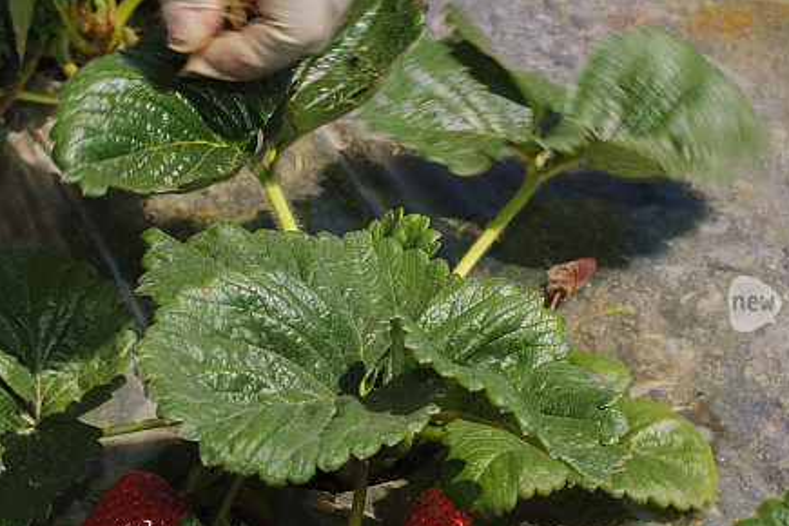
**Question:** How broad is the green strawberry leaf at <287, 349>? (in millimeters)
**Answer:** 71 mm.

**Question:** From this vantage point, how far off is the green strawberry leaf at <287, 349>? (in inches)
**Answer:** 18.0 in.

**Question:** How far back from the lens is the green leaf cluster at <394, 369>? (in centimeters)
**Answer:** 46.2 cm.

